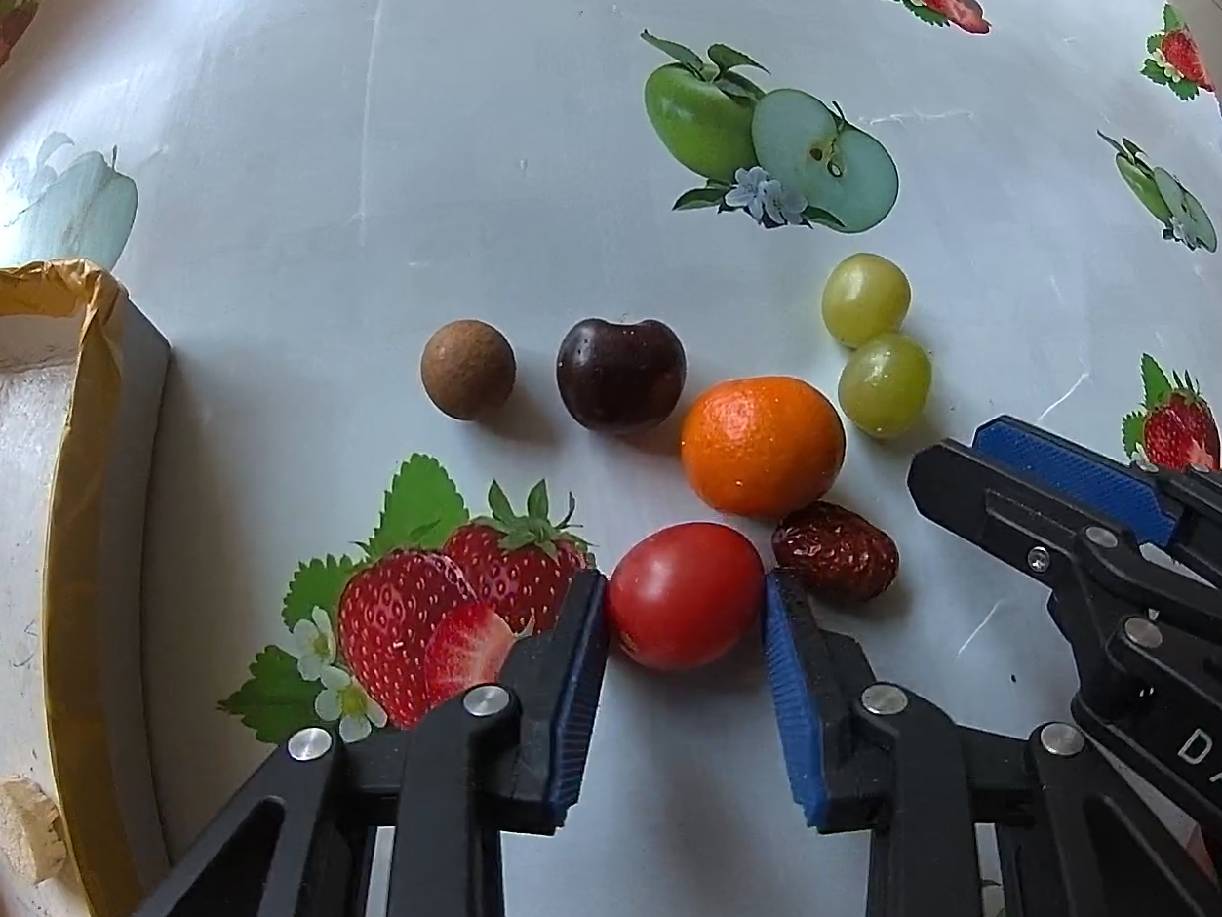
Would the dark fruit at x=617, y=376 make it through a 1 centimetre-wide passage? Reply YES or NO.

NO.

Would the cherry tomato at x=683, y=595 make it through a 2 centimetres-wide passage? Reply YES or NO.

NO.

